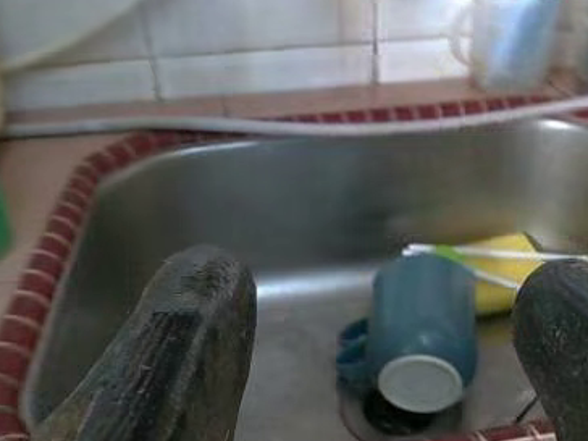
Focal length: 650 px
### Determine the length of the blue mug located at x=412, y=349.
Approximately 11.4 cm

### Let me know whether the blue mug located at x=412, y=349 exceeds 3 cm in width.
Yep

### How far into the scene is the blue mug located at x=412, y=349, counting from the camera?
Approximately 42.9 cm

